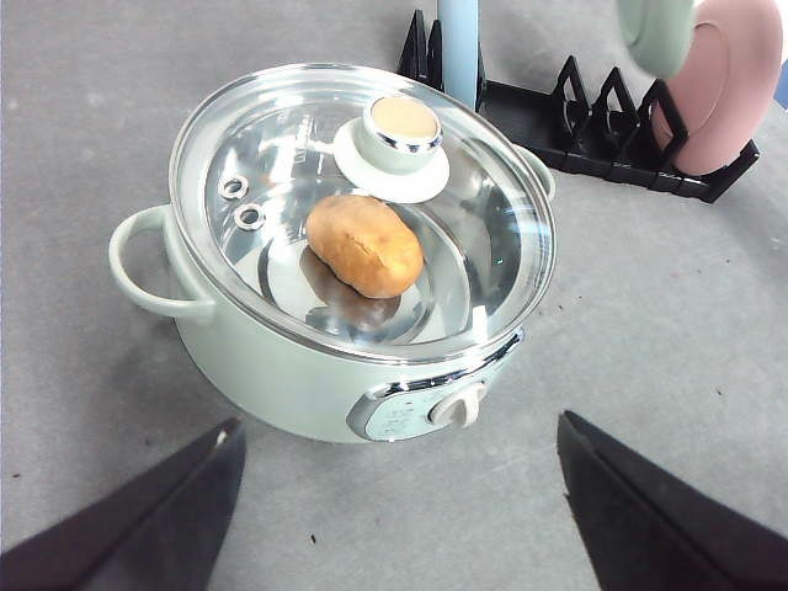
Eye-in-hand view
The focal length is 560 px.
> I want to know how far the potato located at (x=357, y=234) is from the camera. [m] Tell me briefly.
Close to 0.382 m.
> Determine the physical width of the potato located at (x=357, y=234). [m] Tell me briefly.
Probably around 0.061 m.
> Give me the longest visible dimension of the potato located at (x=357, y=234). [m] Tell me briefly.
0.090 m.
